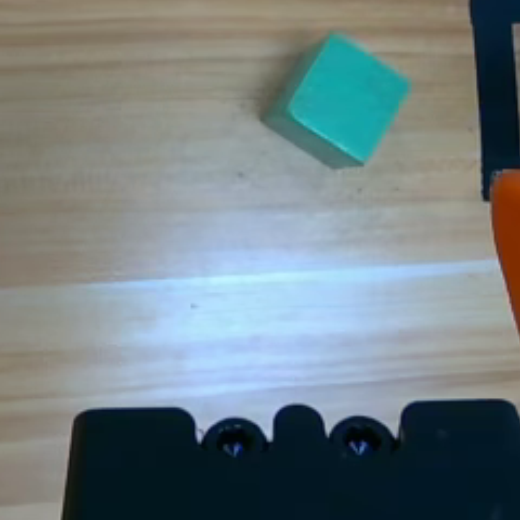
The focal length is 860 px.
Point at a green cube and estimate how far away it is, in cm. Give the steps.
Location: (339, 100)
Opposite edges: (305, 150), (370, 52)
Size in pixels = sqrt((370 - 305)^2 + (150 - 52)^2) = 118 px
Actual size ≈ 4.9 cm
Depth = focal length * actual size / size in pixels = 860 * 4.9 / 118 = 35.7 cm
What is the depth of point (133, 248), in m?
0.372
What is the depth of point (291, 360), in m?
0.379
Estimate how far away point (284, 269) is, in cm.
38.0
